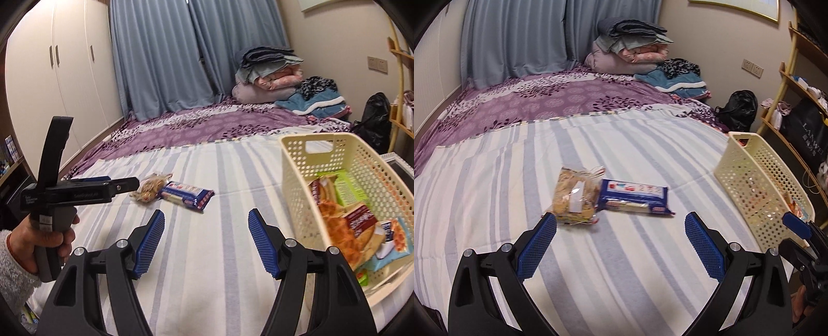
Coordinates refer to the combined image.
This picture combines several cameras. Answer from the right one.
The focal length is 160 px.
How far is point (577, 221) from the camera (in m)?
0.19
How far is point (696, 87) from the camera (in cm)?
104.0
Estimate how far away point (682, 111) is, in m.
0.82
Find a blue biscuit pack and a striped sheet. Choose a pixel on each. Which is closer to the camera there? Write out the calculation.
Blue biscuit pack: at (634, 197), depth ≈ 22.9 cm
Striped sheet: at (621, 271), depth ≈ 17.0 cm
Depths: 17.0 < 22.9
Answer: striped sheet
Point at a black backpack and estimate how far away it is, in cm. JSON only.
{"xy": [739, 110], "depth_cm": 71.7}
